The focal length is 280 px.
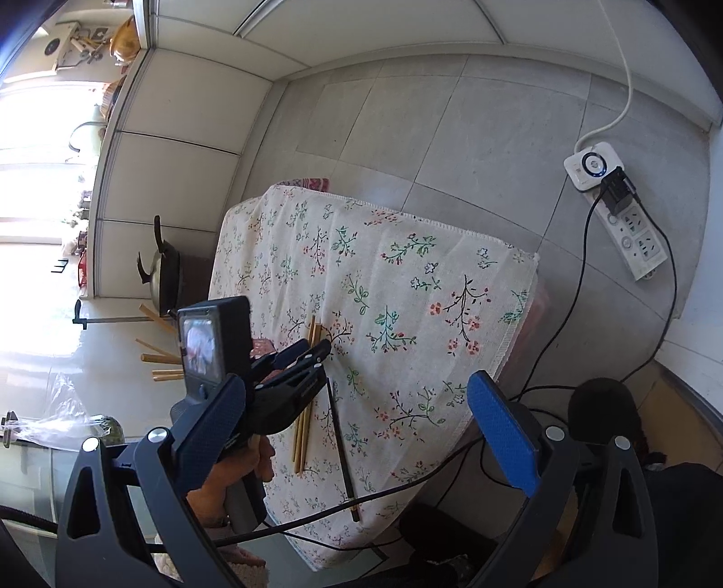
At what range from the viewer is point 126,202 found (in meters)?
0.86

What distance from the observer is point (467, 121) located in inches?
17.76

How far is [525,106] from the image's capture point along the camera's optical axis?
35.7 centimetres

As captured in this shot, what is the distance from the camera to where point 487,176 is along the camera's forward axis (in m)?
0.43

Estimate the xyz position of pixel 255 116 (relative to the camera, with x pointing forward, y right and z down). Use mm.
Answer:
(1045, -477, -863)

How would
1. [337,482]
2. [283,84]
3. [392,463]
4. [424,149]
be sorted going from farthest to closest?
[283,84], [424,149], [337,482], [392,463]

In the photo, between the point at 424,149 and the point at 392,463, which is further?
the point at 424,149

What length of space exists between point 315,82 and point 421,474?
1.24 m

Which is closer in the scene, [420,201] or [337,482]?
[337,482]

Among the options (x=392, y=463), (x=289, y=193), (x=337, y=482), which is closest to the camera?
(x=392, y=463)

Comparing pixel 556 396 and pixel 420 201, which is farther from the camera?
pixel 420 201

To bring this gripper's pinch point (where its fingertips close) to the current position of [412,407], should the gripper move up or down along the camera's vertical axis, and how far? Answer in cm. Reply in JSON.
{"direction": "down", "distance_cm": 6.0}

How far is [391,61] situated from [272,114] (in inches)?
29.43

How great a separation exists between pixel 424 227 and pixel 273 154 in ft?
3.51

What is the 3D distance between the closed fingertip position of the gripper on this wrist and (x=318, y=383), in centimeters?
11.2

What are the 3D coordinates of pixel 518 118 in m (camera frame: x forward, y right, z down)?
(0.373, 0.301, -0.337)

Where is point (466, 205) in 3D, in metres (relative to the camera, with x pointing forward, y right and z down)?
(0.466, 0.201, -0.173)

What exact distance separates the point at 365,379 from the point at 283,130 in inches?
44.72

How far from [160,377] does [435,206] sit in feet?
1.94

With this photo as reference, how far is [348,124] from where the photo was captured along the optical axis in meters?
0.71

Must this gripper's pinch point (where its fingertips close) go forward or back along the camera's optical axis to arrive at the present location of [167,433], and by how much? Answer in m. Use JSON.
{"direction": "back", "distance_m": 0.066}

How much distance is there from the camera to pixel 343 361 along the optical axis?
11.90 inches

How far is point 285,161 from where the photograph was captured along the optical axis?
37.92 inches

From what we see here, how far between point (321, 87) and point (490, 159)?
30.97 inches

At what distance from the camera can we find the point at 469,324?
7.77 inches

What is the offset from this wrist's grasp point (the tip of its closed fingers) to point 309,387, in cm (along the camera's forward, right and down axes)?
(9.0, -4.0, 3.6)

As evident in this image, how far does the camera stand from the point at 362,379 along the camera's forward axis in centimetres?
27.7
